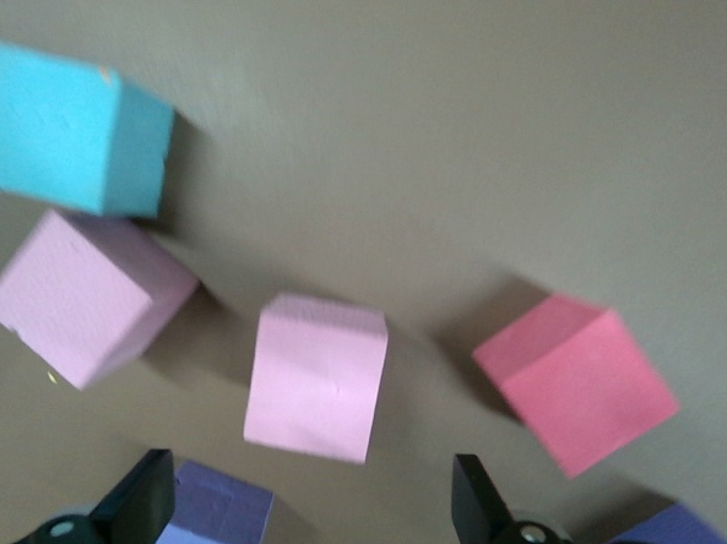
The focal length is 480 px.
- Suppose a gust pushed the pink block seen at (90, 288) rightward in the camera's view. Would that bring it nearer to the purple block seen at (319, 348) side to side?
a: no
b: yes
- b
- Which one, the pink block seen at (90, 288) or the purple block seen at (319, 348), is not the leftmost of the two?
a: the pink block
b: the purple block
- b
